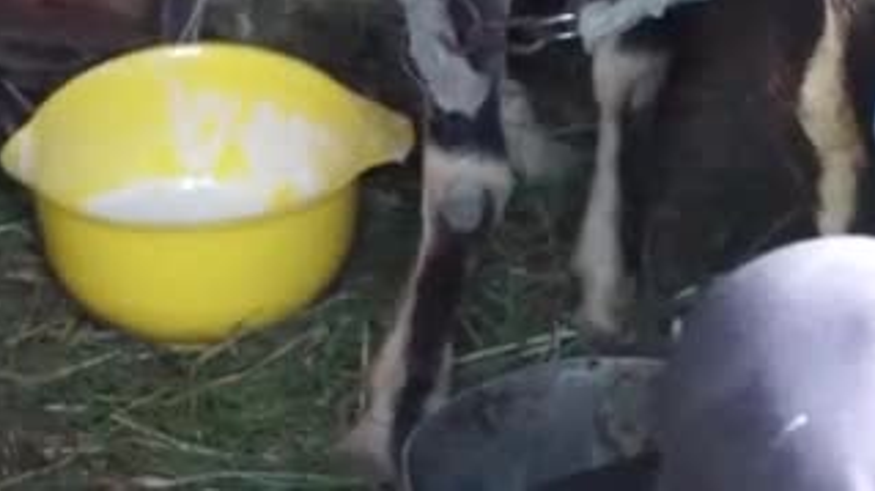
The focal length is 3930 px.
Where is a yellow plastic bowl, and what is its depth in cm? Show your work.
Pixel: (187, 171)
Edges: (39, 209), (407, 154)
Size in the image = sqrt((407 - 39)^2 + (209 - 154)^2) = 372 px
Physical size ≈ 24.0 cm
Depth = focal length * physical size / size in the image = 3930 * 24.0 / 372 = 253.5 cm
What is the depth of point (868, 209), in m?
1.894
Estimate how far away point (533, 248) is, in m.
2.645
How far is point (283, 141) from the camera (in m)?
2.551
